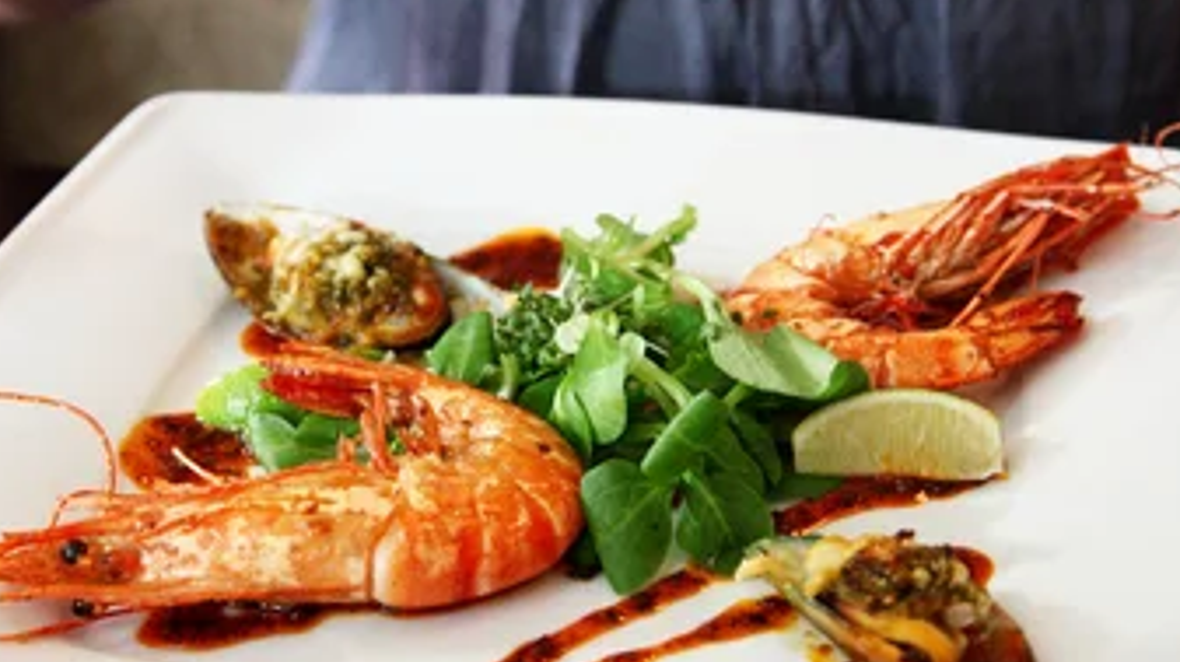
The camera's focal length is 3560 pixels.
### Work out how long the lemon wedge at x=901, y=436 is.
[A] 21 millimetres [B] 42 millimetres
B

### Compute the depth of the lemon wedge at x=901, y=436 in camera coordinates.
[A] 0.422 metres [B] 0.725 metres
B

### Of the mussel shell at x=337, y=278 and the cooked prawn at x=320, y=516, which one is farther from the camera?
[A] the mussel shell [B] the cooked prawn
A

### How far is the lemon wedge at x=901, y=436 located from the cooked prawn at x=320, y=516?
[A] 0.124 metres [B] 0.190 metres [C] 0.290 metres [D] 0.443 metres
A

